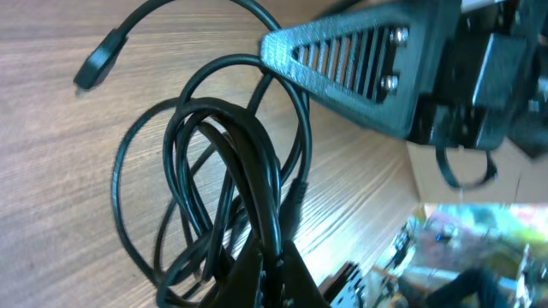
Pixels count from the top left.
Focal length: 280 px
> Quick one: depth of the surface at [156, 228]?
13.2 in
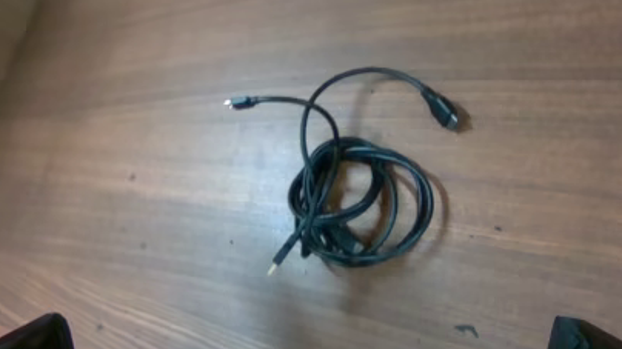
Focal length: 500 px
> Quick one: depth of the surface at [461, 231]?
16.8 in
